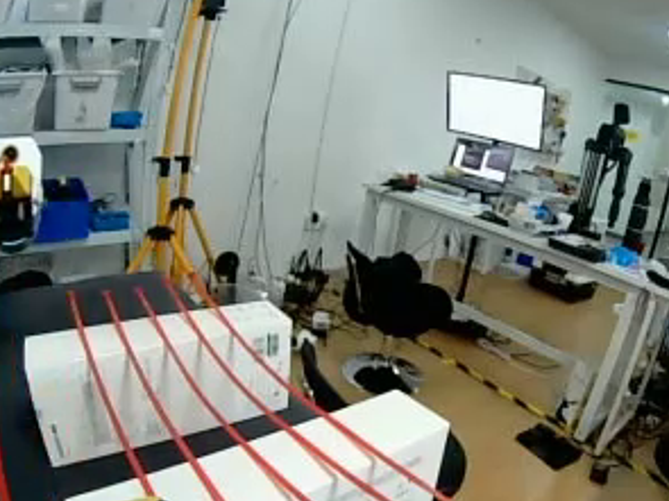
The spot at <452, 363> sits 2.31 m from the camera.
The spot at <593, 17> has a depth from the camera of 3.83 m.
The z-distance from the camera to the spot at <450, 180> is 2.59 m.
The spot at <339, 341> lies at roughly 2.45 m from the camera.
